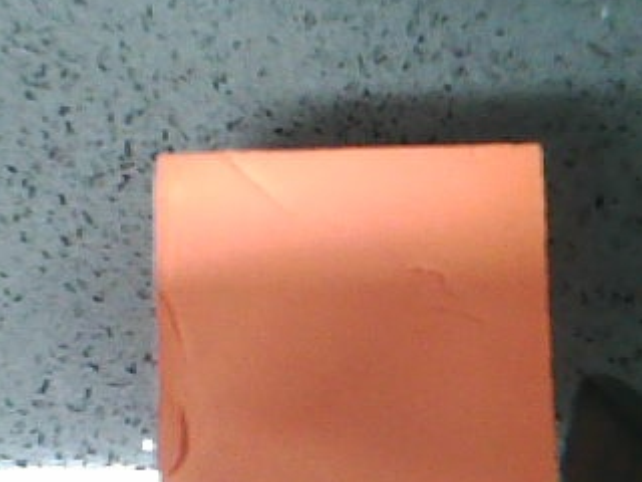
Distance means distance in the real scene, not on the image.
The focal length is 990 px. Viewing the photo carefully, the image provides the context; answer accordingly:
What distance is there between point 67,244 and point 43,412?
3.7 centimetres

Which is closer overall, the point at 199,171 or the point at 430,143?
the point at 199,171

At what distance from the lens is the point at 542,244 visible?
15.8 centimetres

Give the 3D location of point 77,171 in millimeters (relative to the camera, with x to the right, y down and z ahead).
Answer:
(-54, -15, 217)

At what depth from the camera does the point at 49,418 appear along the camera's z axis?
0.706 ft

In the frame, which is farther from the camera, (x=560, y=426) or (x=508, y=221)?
(x=560, y=426)

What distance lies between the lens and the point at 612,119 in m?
0.218

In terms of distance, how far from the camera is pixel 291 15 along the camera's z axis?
0.218 meters

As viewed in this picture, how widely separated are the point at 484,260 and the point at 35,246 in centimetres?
10.7

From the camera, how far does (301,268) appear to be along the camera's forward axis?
0.157m

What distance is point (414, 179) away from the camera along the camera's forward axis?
0.519 feet

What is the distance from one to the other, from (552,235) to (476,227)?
0.212 feet

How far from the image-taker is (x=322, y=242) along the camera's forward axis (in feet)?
0.517

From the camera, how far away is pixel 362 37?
0.218m

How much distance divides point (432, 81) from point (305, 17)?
0.031 metres

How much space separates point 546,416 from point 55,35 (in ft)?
0.439

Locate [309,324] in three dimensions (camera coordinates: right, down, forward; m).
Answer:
(-0.002, 0.013, 0.157)

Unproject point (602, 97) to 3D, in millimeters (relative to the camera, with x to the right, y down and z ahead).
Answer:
(61, -31, 219)

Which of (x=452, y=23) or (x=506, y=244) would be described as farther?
(x=452, y=23)

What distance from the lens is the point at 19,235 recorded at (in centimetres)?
21.6
